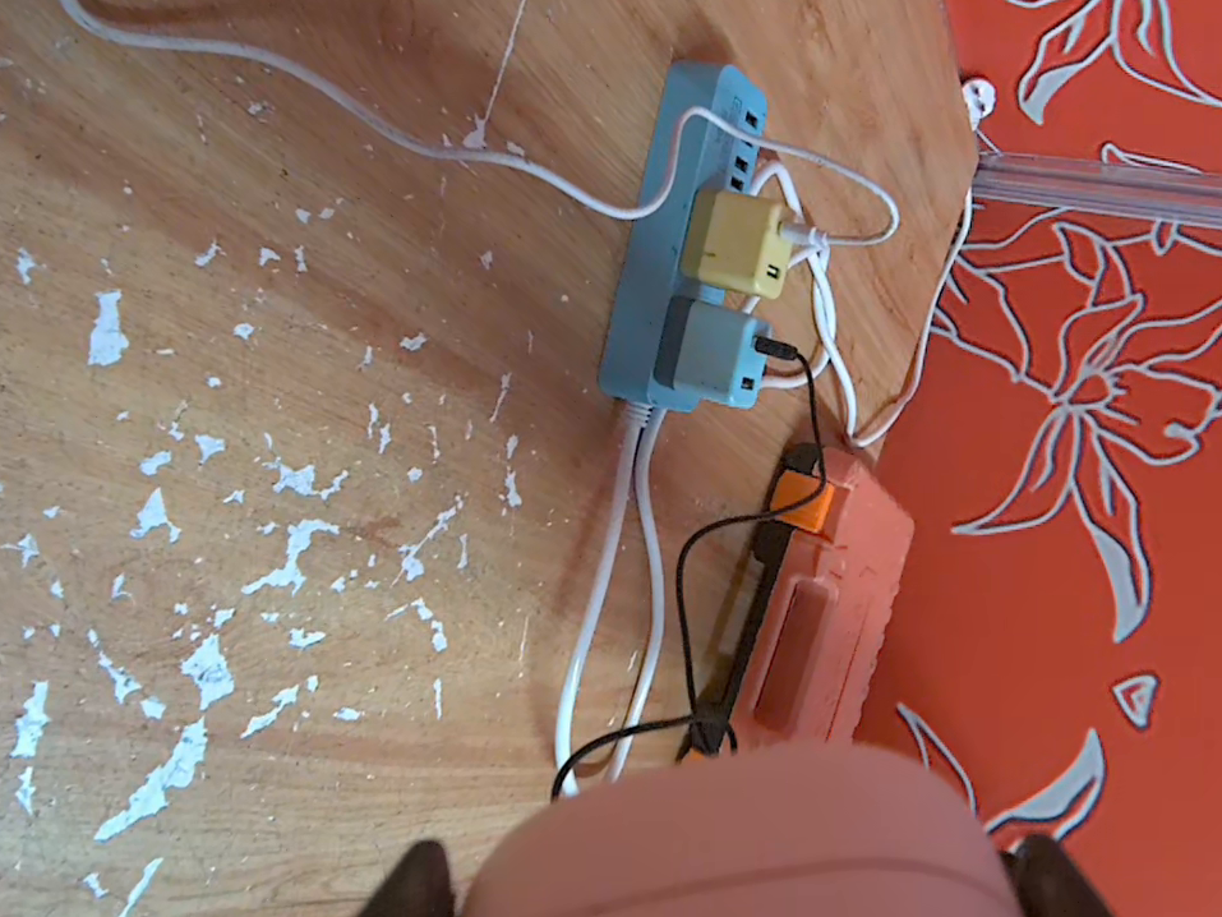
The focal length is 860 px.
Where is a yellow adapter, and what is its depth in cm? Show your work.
Position in the image: (734, 253)
Edge pixels: (688, 231), (789, 254)
Apparent size = √((789 - 688)² + (254 - 231)²) = 104 px
Physical size ≈ 4.8 cm
Depth = focal length · physical size / apparent size = 860 · 4.8 / 104 = 39.7 cm
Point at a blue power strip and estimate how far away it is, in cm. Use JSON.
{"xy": [718, 162], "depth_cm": 41.8}
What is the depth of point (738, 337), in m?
0.388
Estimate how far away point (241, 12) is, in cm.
24.9
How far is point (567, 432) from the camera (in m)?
0.412
